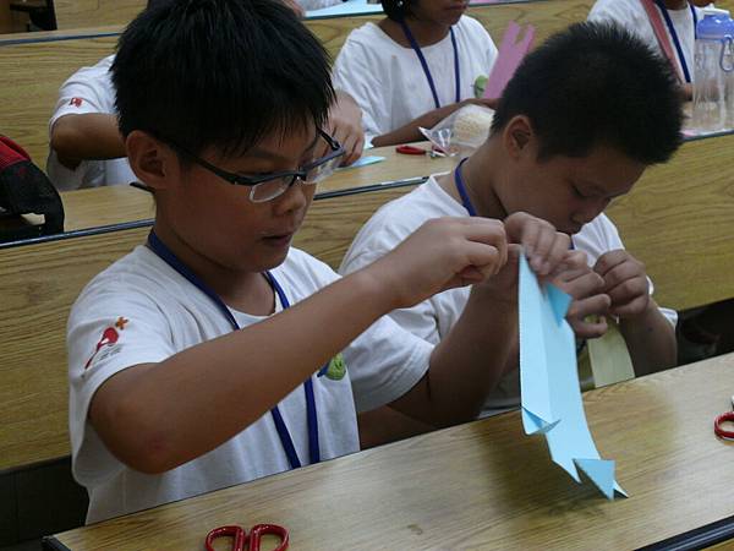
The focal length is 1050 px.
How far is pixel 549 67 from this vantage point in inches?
59.7

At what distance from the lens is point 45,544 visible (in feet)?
2.62

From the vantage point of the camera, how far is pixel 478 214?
1535mm

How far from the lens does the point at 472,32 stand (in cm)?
310

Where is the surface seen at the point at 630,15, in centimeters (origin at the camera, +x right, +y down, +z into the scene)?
(80, -78, 318)

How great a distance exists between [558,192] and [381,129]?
1.59 m

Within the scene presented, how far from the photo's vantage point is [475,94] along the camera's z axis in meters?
3.04

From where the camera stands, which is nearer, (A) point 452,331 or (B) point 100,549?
(B) point 100,549

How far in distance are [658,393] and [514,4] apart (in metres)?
2.75

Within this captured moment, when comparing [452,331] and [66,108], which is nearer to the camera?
[452,331]

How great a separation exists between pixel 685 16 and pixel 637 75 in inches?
77.3

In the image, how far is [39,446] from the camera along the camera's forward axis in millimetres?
1800

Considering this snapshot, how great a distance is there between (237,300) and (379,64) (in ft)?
6.37

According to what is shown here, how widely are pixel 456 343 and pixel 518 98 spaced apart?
0.49 meters

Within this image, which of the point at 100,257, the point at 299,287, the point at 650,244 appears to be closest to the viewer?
the point at 299,287

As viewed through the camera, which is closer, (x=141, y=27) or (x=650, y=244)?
(x=141, y=27)

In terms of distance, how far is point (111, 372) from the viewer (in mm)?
878

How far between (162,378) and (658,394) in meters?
0.51

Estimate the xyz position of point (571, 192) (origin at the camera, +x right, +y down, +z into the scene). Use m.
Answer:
(0.28, -0.11, 1.43)

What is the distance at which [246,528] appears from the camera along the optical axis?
81 cm

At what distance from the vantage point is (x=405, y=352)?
125 centimetres

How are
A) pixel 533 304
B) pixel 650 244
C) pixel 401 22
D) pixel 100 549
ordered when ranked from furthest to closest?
pixel 401 22 → pixel 650 244 → pixel 533 304 → pixel 100 549

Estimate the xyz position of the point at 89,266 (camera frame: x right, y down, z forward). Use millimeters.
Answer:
(-465, -15, 1768)
